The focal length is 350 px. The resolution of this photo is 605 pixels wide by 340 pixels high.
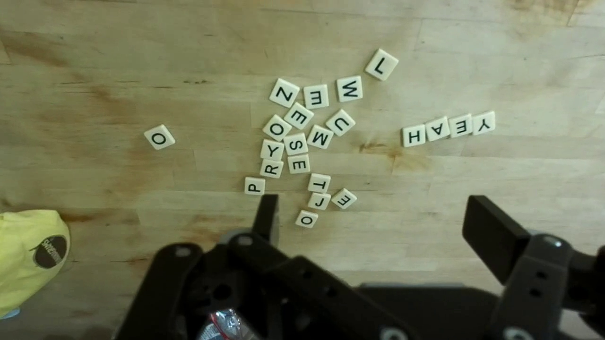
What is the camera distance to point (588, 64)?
0.273 m

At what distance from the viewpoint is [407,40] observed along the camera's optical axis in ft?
0.842

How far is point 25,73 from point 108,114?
61 millimetres

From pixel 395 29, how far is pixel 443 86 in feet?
0.206

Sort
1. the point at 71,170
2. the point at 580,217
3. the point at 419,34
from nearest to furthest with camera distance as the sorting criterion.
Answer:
the point at 419,34
the point at 71,170
the point at 580,217

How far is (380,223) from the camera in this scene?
0.366m

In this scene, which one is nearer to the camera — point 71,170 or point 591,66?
point 591,66

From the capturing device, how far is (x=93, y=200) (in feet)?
1.089

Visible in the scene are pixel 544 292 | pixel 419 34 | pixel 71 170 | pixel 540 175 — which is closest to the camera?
pixel 544 292

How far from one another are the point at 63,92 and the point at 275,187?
18.8 centimetres

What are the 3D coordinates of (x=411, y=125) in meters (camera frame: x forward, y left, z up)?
(0.298, -0.091, 0.040)

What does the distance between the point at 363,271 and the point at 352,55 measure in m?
0.256

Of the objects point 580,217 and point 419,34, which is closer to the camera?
point 419,34

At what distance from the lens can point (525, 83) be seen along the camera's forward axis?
0.920 feet

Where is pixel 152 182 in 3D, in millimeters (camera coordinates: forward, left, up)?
(323, 142, -11)

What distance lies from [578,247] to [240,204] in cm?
38.6

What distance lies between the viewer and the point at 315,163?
31.7cm

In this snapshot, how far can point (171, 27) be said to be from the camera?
24.5 cm

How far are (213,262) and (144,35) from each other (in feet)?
0.670

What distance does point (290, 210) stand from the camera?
1.148ft

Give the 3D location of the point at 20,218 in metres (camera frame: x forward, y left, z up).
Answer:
(0.289, 0.237, -0.039)

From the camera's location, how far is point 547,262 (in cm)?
9.8

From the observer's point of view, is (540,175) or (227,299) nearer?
(227,299)
